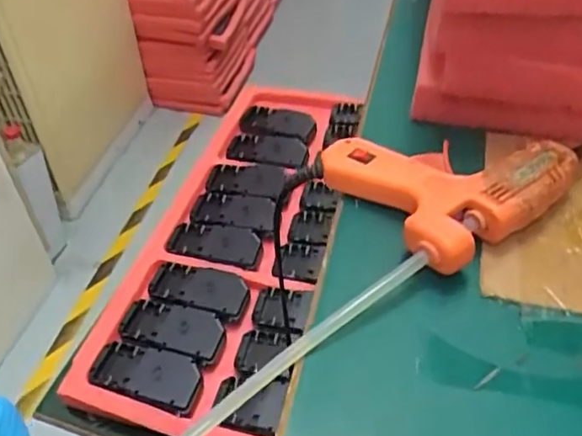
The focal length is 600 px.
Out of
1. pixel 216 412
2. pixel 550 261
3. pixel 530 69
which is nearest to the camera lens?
pixel 216 412

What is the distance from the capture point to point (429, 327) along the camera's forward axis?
29.2 cm

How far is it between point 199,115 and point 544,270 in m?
1.614

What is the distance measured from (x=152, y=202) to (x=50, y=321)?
36.8 centimetres

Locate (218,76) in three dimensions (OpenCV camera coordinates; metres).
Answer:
(-0.239, -0.467, 1.965)

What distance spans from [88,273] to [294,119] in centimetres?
66.7

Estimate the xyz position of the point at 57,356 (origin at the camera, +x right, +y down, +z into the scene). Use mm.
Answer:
(-453, 269, 1143)

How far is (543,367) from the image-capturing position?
0.917 feet

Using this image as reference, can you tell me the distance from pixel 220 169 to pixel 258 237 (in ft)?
0.447

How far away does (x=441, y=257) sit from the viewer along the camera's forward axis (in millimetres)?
300

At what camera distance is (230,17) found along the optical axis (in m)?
1.983

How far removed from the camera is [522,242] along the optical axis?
332 mm

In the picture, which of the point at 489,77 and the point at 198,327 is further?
the point at 198,327

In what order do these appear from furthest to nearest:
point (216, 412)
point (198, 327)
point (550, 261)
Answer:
point (198, 327), point (550, 261), point (216, 412)

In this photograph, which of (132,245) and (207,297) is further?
(132,245)

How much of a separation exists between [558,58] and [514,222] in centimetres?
10.8

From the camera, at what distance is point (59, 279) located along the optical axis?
4.435ft

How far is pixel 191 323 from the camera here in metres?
0.639

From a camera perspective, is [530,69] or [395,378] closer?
[395,378]

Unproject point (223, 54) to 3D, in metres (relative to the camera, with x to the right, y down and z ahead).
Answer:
(-0.207, -0.501, 1.830)

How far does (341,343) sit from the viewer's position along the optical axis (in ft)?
0.950

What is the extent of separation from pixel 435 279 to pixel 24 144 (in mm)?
1157

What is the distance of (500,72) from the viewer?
1.217 feet
